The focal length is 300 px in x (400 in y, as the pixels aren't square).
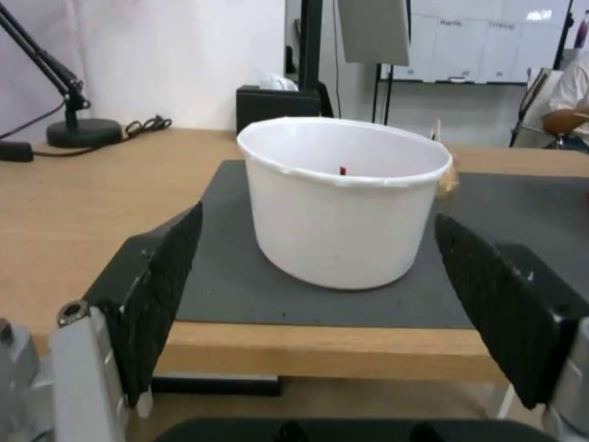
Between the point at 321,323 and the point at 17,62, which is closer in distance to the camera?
the point at 321,323

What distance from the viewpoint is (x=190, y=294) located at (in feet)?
0.930

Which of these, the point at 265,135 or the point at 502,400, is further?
the point at 502,400

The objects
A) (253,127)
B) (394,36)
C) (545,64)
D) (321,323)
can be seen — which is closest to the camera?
(321,323)

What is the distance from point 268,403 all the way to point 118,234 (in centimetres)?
91.9

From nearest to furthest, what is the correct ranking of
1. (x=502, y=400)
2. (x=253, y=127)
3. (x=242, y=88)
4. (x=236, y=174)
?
(x=253, y=127)
(x=236, y=174)
(x=242, y=88)
(x=502, y=400)

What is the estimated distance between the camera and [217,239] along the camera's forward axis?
36.2cm

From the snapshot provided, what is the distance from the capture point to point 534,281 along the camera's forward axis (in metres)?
0.079

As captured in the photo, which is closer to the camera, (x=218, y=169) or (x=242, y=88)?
(x=218, y=169)

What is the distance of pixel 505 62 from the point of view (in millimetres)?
2720

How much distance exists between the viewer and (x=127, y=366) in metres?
0.078

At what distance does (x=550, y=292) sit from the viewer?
0.077 metres

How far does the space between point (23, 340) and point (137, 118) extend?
0.890 meters

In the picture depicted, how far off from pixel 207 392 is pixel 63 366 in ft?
3.974

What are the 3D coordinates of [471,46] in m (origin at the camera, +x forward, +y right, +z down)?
(2.672, 1.588, -1.176)

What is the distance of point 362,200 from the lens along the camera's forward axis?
0.815 feet

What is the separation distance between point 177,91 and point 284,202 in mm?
688

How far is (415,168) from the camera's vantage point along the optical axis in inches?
14.57

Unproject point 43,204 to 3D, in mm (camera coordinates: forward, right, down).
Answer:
(419, -355, -17)

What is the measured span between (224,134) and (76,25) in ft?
1.376

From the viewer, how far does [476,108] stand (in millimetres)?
2954

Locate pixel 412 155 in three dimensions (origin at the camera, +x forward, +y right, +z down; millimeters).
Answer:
(376, 149, -62)

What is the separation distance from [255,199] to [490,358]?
0.768 ft
